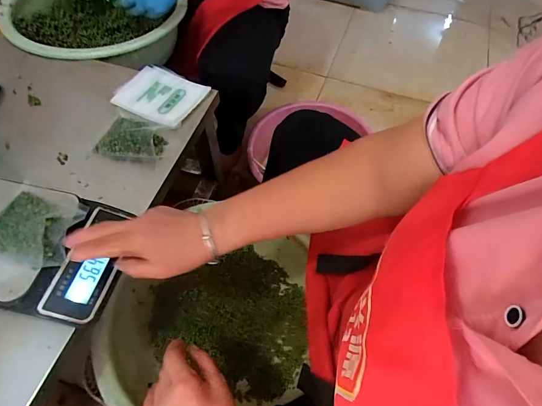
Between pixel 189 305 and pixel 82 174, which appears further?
pixel 189 305

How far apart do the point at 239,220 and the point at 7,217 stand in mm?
279

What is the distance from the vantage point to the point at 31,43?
684mm

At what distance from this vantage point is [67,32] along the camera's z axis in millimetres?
779

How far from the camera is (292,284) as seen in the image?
2.260 ft

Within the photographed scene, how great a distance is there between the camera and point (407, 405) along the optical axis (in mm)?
199

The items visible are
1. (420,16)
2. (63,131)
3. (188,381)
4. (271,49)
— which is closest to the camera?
(188,381)

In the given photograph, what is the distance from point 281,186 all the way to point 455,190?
17.9cm

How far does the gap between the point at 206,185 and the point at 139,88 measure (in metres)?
0.264

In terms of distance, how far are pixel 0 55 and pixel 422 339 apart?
87.2 cm

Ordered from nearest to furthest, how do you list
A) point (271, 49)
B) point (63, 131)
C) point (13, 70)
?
point (63, 131) < point (13, 70) < point (271, 49)

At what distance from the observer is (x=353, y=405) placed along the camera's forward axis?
25.6 centimetres

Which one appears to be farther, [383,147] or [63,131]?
[63,131]

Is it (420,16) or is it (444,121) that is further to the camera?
(420,16)

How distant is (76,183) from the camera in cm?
53.6

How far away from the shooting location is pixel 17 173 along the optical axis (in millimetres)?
553

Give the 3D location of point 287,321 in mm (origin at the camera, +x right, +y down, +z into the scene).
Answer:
(32, 224, 652)

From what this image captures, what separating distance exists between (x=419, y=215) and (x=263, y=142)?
2.848ft

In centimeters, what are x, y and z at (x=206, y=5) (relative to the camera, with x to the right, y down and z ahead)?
(-14.9, -46.6, 79.9)

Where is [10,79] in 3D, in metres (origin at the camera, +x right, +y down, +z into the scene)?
(-0.485, -0.232, 0.652)

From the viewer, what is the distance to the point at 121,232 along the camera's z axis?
13.89 inches

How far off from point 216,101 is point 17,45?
1.403ft

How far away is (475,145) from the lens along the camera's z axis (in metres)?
0.244
